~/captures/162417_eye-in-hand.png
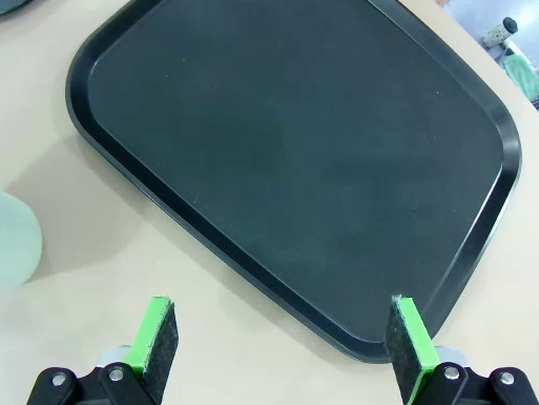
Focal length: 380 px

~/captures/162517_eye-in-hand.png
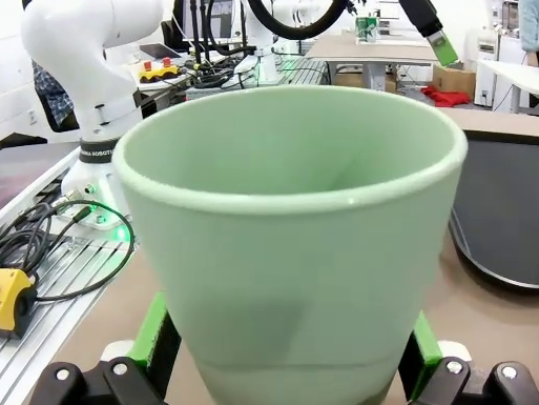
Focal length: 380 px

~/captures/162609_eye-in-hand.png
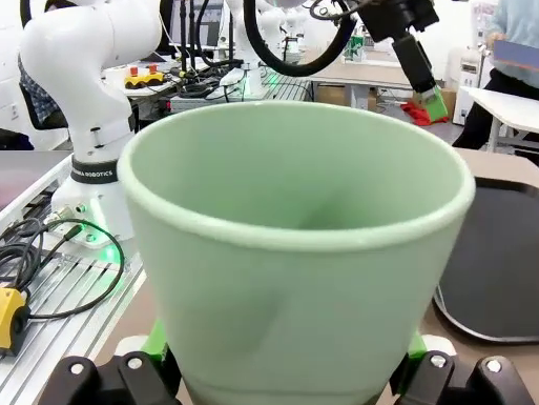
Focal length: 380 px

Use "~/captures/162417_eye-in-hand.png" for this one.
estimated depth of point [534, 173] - 31.9 cm
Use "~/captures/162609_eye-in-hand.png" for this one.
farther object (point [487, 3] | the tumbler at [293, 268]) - Point [487, 3]
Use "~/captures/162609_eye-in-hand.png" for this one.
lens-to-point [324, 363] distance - 7.2 cm
